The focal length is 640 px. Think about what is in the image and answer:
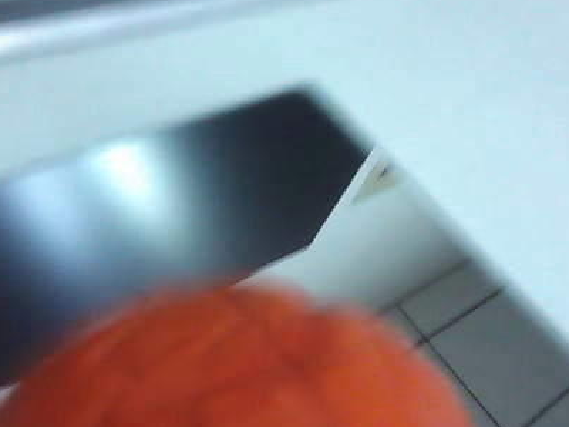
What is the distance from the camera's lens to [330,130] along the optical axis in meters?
0.212

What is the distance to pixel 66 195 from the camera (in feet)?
0.543

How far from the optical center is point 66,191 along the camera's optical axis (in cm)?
16.7

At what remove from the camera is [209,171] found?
186 millimetres

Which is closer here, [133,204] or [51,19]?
[133,204]

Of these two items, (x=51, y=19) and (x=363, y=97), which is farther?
(x=363, y=97)

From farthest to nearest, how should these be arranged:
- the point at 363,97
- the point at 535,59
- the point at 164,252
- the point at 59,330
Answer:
the point at 535,59 > the point at 363,97 > the point at 164,252 > the point at 59,330

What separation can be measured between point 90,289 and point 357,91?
0.415 feet

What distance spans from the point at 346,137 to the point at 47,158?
93mm

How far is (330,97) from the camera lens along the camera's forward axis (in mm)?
227

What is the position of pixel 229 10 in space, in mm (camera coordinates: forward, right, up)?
(241, -20, 73)

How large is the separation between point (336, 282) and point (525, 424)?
139.2 cm

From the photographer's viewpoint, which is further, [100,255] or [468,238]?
[468,238]

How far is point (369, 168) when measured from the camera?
20.7 cm

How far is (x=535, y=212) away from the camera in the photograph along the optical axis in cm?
22.2

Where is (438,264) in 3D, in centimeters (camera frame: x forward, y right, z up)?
(19.0, 4.5, -1.5)

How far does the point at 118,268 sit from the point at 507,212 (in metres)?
0.130

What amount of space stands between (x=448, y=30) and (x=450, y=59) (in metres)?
0.020

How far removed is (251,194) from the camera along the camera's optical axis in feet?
0.607

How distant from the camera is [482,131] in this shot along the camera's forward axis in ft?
0.794

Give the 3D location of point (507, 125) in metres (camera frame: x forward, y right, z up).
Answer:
(0.249, 0.082, 0.032)

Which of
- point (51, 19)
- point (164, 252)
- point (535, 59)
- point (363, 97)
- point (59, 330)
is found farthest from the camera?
point (535, 59)

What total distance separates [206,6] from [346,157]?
0.260ft
